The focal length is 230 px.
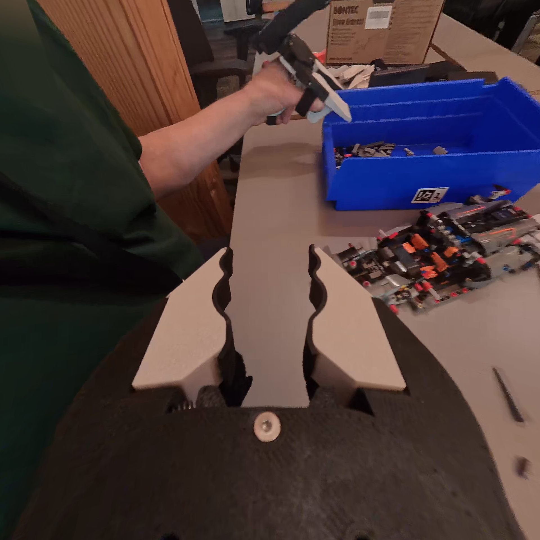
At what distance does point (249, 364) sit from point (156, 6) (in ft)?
2.11

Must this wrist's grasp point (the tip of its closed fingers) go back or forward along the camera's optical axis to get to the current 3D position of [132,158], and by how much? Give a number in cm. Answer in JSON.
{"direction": "forward", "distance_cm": 14.6}

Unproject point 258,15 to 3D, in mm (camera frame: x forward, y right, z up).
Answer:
(1293, -65, 1456)

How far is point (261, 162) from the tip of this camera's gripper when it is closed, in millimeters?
400

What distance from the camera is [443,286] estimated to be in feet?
0.96

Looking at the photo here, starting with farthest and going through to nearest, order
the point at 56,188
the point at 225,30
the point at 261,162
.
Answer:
the point at 225,30 > the point at 261,162 > the point at 56,188

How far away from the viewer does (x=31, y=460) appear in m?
0.13

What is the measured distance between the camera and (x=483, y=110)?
1.328 ft

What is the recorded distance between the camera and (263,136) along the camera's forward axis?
544 millimetres

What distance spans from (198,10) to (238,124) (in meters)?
6.48

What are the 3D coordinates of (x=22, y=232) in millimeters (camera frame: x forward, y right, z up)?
(146, -159, 24)

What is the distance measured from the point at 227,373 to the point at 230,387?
20.5 centimetres

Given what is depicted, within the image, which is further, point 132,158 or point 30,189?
point 132,158

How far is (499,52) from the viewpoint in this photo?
658mm

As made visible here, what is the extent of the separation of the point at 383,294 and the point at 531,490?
0.642 ft

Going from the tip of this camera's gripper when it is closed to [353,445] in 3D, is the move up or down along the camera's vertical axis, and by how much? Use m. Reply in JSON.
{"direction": "down", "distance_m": 0.051}

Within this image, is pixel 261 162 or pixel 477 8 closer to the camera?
pixel 261 162

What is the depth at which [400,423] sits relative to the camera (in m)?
0.05

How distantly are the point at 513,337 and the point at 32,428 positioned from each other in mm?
434

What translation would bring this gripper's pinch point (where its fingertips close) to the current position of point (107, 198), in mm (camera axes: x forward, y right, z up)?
(54, -148, 50)

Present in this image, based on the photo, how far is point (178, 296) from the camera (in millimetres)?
92

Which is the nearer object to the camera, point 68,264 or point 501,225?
point 68,264

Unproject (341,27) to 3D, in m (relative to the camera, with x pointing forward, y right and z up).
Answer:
(0.657, 0.206, 0.703)

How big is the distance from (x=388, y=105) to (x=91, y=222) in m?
0.51

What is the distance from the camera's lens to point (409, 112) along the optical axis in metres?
0.43

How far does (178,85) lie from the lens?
498 millimetres

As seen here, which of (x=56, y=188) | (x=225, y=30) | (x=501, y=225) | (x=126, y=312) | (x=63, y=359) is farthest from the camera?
(x=225, y=30)
